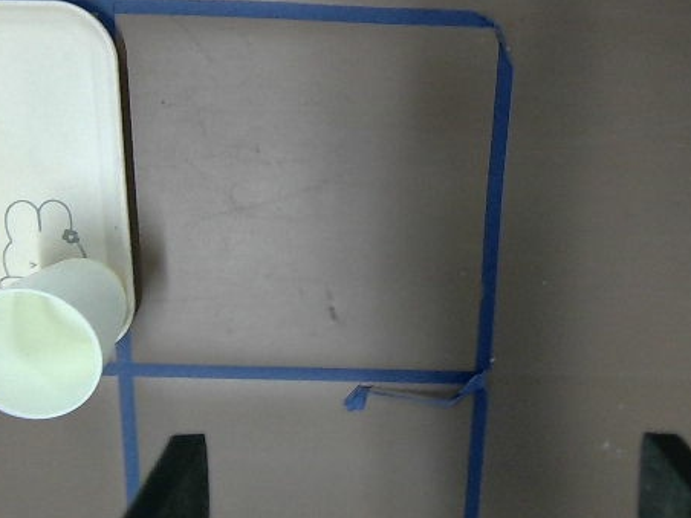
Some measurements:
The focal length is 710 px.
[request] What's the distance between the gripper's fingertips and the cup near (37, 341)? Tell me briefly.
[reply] From the end effector fingertips to the cup near (37, 341) it is 36.1 cm.
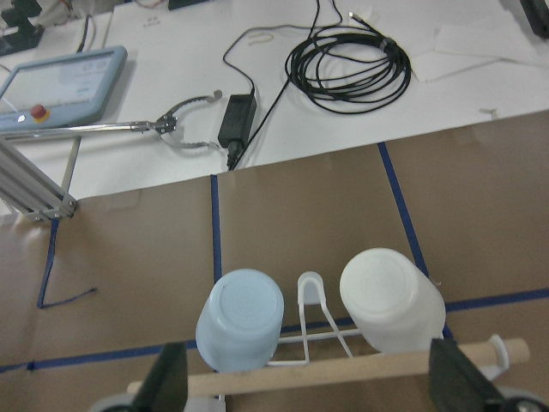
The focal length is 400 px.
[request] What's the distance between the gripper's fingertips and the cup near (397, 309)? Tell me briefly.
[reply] From the end effector fingertips to the cup near (397, 309) it is 19.3 cm.
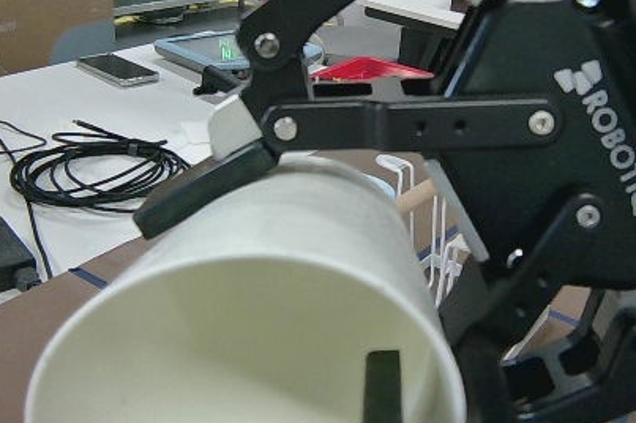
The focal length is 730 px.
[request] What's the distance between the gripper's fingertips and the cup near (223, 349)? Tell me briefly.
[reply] From the end effector fingertips to the cup near (223, 349) it is 6.0 cm.
